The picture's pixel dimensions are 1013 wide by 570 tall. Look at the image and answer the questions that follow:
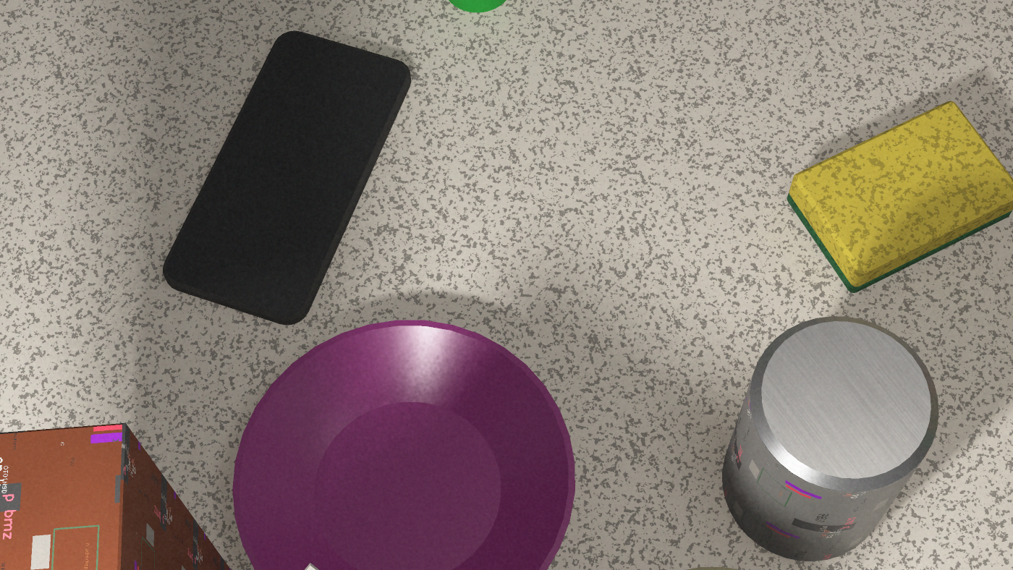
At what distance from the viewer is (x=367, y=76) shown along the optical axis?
30.84 inches

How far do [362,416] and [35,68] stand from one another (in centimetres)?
26.9

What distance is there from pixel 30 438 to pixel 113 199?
0.302 meters

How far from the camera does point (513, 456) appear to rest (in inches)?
27.31

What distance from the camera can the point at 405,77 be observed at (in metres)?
0.783

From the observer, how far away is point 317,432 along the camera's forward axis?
70.1cm

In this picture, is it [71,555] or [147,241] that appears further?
[147,241]

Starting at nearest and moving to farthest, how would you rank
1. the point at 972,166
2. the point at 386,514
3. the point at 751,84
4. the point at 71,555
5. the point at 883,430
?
1. the point at 71,555
2. the point at 883,430
3. the point at 386,514
4. the point at 972,166
5. the point at 751,84

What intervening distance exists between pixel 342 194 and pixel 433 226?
1.89 inches

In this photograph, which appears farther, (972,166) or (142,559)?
(972,166)

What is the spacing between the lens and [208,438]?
0.709 m

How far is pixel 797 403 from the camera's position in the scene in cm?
59.4

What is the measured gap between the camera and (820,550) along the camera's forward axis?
0.658 metres

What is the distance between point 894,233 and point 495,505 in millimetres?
229

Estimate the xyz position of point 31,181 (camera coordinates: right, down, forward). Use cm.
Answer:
(-24.1, -5.2, 77.0)

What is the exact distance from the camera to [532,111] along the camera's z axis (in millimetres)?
782

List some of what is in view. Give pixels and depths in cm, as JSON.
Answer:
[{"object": "can", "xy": [828, 437], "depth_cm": 58.7}, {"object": "phone", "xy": [288, 178], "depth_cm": 75.9}]

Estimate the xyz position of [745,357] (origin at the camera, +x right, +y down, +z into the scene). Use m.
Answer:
(0.114, 0.035, 0.721)
